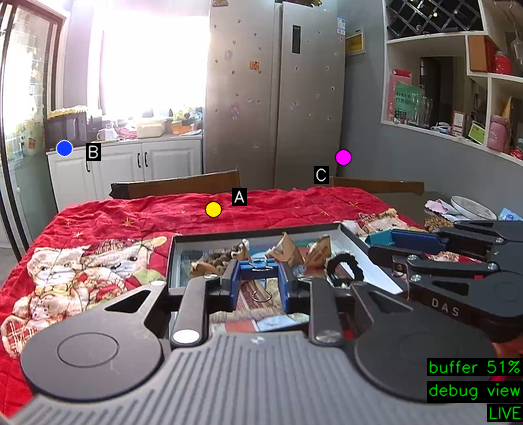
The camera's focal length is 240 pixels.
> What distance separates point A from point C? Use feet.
roughly 4.4 ft
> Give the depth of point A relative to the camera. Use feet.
That's 1.9 ft.
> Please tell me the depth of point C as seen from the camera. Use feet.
Its depth is about 5.5 ft.
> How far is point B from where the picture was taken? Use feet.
Around 4.8 ft.
